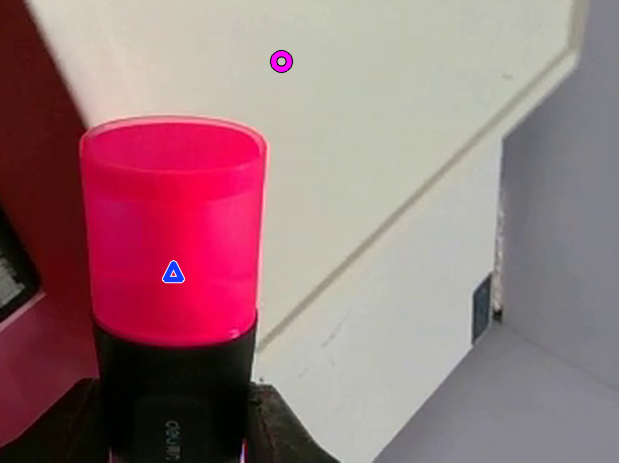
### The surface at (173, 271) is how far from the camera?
approx. 10.9 centimeters

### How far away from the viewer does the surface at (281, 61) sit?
approx. 16.1 centimeters

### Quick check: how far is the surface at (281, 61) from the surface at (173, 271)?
approx. 6.8 centimeters

